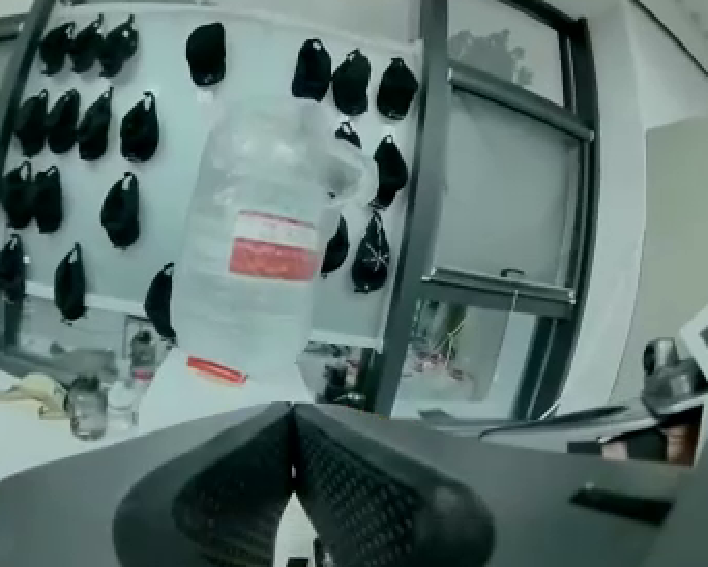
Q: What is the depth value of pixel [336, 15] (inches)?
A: 40.2 inches
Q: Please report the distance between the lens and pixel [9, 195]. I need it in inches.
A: 28.0 inches
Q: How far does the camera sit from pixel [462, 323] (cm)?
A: 139.5 centimetres
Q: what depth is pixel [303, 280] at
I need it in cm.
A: 52.9 centimetres
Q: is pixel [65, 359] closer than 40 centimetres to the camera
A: No
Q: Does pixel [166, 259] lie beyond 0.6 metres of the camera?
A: Yes
